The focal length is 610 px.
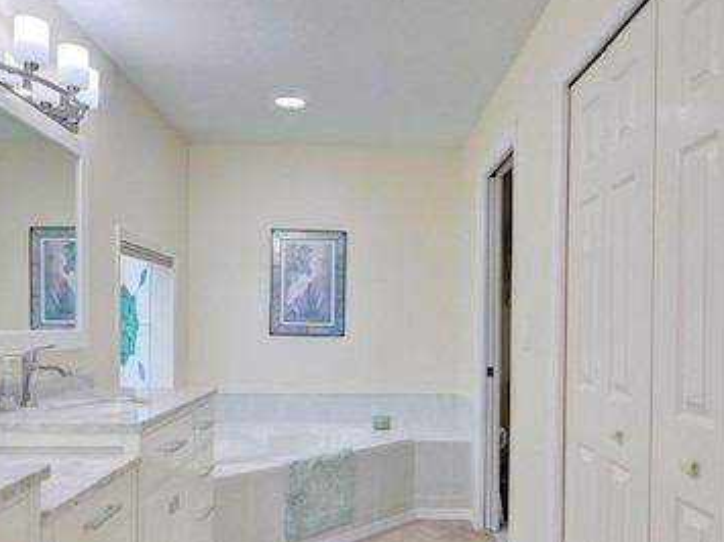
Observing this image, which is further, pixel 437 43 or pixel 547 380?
pixel 437 43

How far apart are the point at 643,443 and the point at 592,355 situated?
39 centimetres

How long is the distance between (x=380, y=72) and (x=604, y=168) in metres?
1.43

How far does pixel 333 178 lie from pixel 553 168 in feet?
7.51

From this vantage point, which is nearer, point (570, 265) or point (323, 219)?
point (570, 265)

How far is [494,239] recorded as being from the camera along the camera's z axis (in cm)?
347

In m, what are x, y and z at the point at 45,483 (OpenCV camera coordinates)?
(-0.73, 0.49, 1.39)

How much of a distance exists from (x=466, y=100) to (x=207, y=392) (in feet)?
6.50

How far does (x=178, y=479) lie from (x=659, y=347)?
1.56 meters

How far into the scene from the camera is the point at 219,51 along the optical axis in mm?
2707

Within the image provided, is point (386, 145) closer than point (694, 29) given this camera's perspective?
No

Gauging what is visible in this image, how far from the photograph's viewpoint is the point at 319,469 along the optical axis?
307cm

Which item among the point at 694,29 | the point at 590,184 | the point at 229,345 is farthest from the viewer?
the point at 229,345

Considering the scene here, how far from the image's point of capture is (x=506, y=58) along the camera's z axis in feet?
9.00

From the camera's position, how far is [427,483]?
3.60 meters

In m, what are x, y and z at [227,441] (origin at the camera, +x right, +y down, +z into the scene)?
(-0.83, 1.06, 3.75)

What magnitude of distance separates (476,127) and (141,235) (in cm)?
198

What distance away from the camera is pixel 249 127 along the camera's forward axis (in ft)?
12.4

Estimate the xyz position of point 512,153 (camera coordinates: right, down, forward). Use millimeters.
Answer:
(706, -537, 2910)

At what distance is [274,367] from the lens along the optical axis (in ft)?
13.5

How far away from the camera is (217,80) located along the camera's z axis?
3042 mm

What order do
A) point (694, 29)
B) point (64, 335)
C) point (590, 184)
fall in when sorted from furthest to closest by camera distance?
point (64, 335)
point (590, 184)
point (694, 29)

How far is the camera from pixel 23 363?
6.49ft
